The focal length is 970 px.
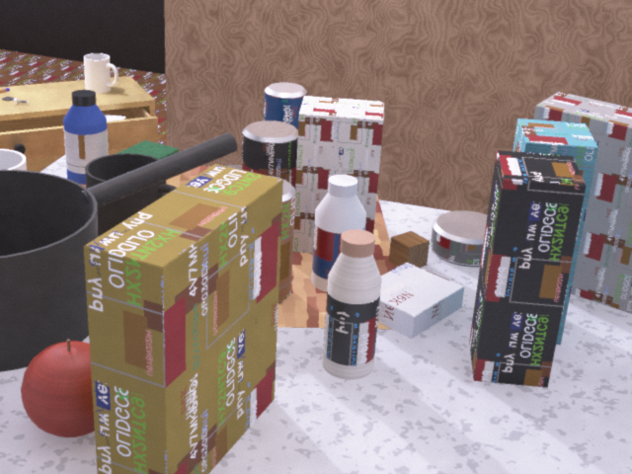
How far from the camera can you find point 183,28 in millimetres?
1613

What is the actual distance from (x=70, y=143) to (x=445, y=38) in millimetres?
614

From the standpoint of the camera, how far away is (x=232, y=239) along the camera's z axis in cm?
69.6

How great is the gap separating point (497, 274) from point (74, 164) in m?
0.625

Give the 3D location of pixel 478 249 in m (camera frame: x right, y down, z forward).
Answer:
(0.182, 0.014, 1.079)

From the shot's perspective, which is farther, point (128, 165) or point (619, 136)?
point (128, 165)

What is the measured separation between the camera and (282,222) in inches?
37.40

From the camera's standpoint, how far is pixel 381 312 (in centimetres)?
96.4

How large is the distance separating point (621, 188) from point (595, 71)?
21.27 inches

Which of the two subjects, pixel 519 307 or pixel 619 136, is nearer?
pixel 519 307

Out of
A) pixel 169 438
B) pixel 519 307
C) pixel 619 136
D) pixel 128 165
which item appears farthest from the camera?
pixel 128 165

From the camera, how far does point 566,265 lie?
0.828m

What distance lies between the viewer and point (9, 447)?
770 millimetres

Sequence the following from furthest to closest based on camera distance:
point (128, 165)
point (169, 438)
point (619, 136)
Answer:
point (128, 165) → point (619, 136) → point (169, 438)

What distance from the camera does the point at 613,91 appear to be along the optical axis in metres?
1.467

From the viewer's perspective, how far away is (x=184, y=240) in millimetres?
649

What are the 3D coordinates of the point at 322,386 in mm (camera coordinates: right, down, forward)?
(6, 134, 868)

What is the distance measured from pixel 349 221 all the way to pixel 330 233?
0.92 inches

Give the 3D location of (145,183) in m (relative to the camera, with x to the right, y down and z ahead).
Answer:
(-0.172, -0.054, 0.972)

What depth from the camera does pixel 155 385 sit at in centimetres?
65.7

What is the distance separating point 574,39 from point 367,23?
1.042ft

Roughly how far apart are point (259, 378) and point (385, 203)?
0.485m

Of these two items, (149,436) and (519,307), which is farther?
(519,307)
